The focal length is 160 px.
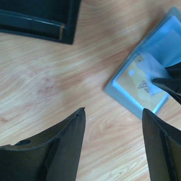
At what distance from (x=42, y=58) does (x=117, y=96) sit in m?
0.12

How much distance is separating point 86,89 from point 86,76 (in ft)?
0.07

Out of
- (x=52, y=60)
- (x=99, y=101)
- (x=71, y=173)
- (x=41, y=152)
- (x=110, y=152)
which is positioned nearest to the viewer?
(x=41, y=152)

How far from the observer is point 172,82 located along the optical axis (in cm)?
19.0

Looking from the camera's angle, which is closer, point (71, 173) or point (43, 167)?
point (43, 167)

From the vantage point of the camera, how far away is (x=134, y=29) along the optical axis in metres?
0.23

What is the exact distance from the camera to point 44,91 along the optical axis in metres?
0.23

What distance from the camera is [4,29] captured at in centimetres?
19.0

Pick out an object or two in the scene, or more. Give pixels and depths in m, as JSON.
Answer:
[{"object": "card holder", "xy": [123, 99], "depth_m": 0.250}]

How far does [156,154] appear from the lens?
0.306 ft

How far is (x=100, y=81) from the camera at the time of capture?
0.24m

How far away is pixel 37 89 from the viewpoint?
0.23 m

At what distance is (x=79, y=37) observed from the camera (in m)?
0.23

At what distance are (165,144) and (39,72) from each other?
19.0 centimetres

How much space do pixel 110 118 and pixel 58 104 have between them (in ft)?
0.26

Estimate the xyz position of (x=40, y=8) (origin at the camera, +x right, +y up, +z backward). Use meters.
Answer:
(-0.060, 0.101, -0.210)

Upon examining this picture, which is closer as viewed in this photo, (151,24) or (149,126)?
(149,126)

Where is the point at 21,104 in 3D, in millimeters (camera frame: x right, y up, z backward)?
(-91, -18, -233)
